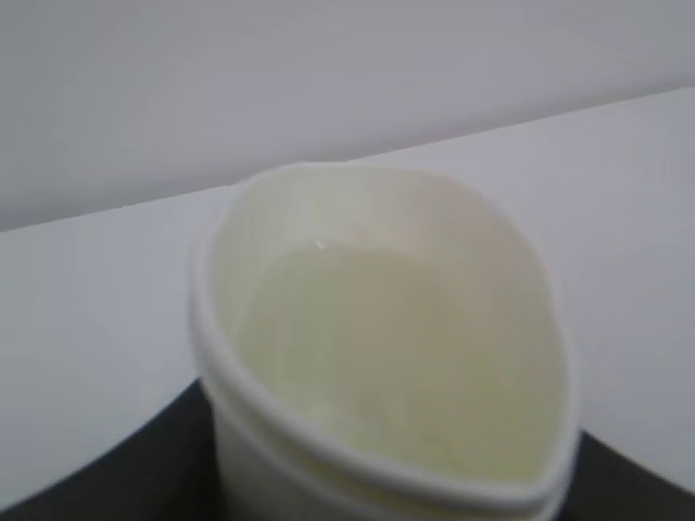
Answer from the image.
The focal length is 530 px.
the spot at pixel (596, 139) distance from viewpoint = 38.3 centimeters.
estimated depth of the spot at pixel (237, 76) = 32.5 centimeters.
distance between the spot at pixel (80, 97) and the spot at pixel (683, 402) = 31.9 centimeters.
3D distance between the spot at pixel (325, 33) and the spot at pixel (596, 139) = 20.6 centimeters.
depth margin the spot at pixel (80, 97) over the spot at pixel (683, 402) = 11.3 centimeters.
